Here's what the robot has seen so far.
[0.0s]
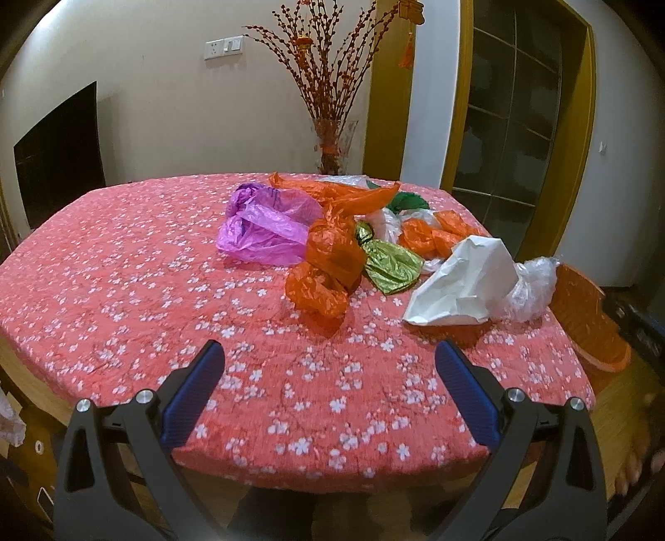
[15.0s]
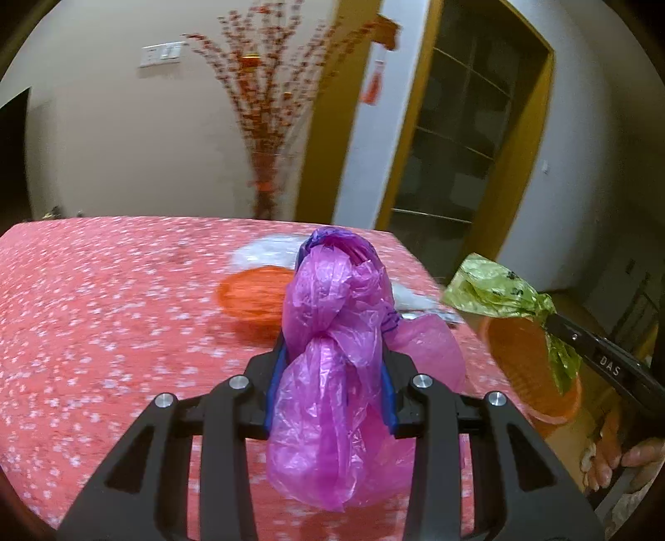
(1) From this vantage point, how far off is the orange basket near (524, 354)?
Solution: 44.9 centimeters
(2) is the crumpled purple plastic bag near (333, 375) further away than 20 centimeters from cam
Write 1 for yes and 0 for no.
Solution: 0
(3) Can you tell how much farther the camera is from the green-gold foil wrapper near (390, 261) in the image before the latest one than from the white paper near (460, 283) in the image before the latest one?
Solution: 7.3 centimeters
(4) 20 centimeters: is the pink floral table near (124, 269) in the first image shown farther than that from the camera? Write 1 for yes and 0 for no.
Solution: 1
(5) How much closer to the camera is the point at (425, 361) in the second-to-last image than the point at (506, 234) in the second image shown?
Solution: 119.0 centimeters
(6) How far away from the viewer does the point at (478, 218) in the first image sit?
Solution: 143.0 centimeters
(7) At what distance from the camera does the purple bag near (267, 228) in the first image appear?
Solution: 27.6 centimeters
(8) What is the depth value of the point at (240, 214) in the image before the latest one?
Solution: 28.4 centimeters
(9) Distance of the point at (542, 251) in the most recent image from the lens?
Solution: 173.0 centimeters
